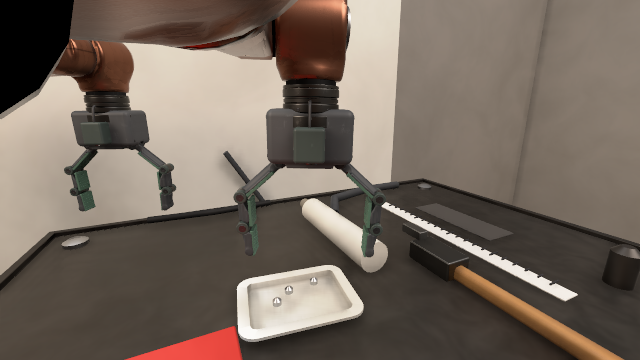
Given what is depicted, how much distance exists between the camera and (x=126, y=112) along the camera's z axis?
46.6 centimetres

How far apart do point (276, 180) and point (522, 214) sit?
708mm

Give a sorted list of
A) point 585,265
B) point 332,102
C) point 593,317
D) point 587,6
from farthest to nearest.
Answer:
point 587,6 > point 585,265 > point 593,317 > point 332,102

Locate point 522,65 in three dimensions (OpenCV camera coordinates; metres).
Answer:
(1.580, -0.893, 2.186)

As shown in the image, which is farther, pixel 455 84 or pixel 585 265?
pixel 455 84

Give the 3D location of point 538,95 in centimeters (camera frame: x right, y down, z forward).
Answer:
(176.4, -68.2, 226.2)

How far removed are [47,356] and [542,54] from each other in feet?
9.97

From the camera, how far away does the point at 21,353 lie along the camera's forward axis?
0.33 m

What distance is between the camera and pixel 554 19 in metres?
2.11

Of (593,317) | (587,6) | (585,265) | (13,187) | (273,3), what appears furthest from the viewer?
(587,6)

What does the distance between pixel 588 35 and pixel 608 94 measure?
0.44m

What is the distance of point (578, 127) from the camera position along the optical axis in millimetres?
2051

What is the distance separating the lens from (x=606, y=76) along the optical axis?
1.88m

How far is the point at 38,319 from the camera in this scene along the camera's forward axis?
382 mm

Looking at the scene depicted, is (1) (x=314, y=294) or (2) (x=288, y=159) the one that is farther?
(1) (x=314, y=294)

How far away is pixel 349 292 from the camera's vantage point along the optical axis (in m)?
0.40

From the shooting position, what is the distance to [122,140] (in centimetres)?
47.3

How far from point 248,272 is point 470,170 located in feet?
7.17

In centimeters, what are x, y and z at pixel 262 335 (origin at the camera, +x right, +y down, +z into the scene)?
(-6.7, 18.2, 32.9)

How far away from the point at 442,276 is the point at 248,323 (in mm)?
310

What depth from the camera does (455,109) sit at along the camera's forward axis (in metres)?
2.00

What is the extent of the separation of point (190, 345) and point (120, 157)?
0.66 meters
